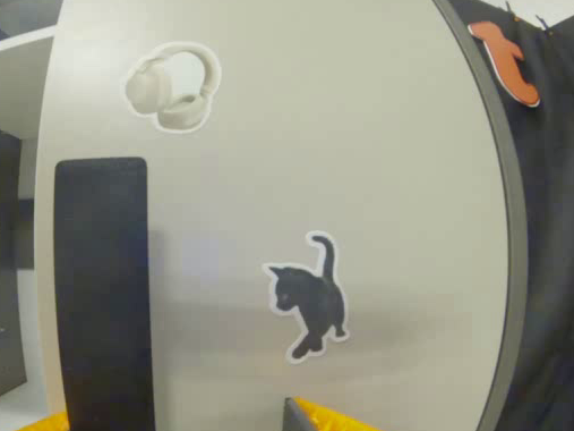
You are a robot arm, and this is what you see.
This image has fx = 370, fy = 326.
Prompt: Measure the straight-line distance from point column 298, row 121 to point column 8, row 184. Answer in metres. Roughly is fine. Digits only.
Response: 0.46

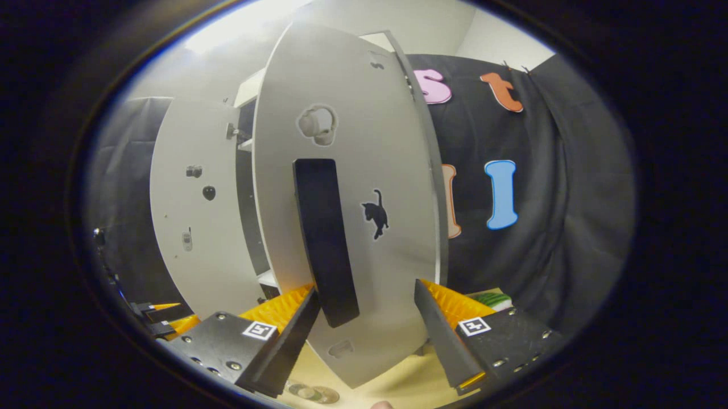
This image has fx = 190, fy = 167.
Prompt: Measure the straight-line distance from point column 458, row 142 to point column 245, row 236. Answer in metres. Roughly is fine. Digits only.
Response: 0.79

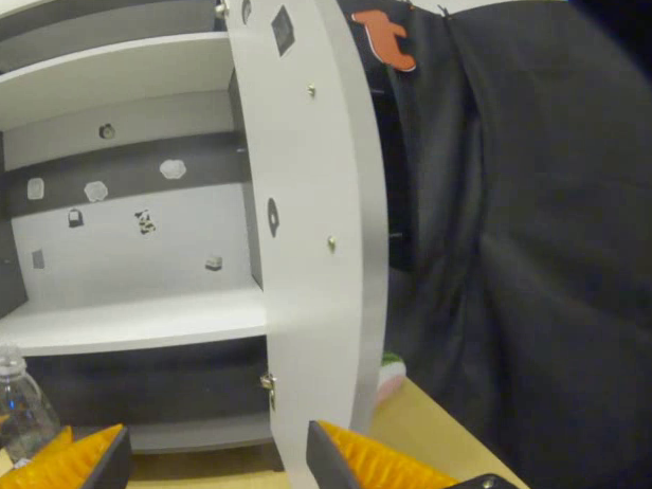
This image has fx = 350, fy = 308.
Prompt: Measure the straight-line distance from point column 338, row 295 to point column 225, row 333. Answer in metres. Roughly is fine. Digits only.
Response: 0.26

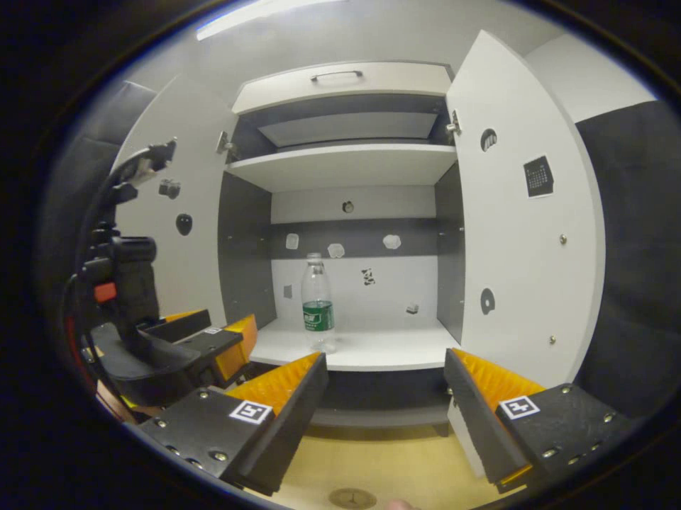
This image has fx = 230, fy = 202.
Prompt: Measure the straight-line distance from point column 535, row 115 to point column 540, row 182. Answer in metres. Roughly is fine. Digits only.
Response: 0.08

